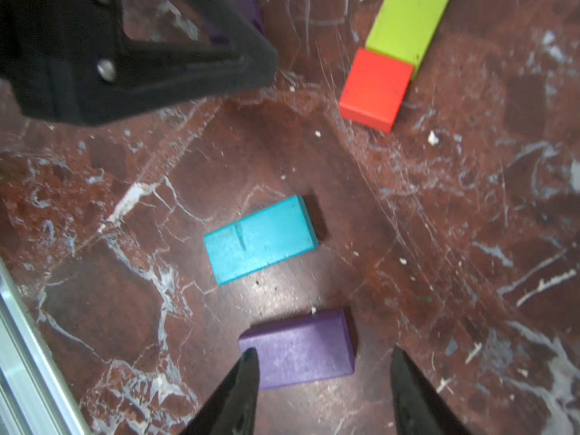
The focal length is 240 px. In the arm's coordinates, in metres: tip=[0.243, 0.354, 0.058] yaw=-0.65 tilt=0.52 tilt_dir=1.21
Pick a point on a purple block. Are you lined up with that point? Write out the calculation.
Purple block: pixel (297, 349)
Going straight down, the gripper lands at: (335, 324)
Error right in the image ≈ -0.021 m
Error up in the image ≈ -0.014 m
Image right, in the arm's axes = (cos(yaw), sin(yaw)) = (cos(-0.65), sin(-0.65)) = (0.796, -0.605)
Image up, in the arm's axes = (-sin(yaw), cos(yaw)) = (0.605, 0.796)
Move = error right × image right + error up × image up = -0.021 × (0.796, -0.605) + (-0.014) × (0.605, 0.796) = (-0.025, 0.002) m
Goal = tip + move = (0.243, 0.354) + (-0.025, 0.002) = (0.218, 0.356) m
Length of the move = √((-0.025)² + 0.002²) = 0.025 m
Lined up (within 0.02 m)? 0.025 ≥ 0.02, so no
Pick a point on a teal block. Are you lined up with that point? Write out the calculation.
Teal block: pixel (259, 239)
Going straight down, the gripper lands at: (335, 324)
Error right in the image ≈ -0.042 m
Error up in the image ≈ 0.041 m
Image right, in the arm's axes = (cos(yaw), sin(yaw)) = (cos(-0.65), sin(-0.65)) = (0.796, -0.605)
Image up, in the arm's axes = (-sin(yaw), cos(yaw)) = (0.605, 0.796)
Move = error right × image right + error up × image up = -0.042 × (0.796, -0.605) + 0.041 × (0.605, 0.796) = (-0.009, 0.058) m
Goal = tip + move = (0.243, 0.354) + (-0.009, 0.058) = (0.234, 0.412) m
Length of the move = √((-0.009)² + 0.058²) = 0.059 m
Lined up (within 0.02 m)? 0.059 ≥ 0.02, so no
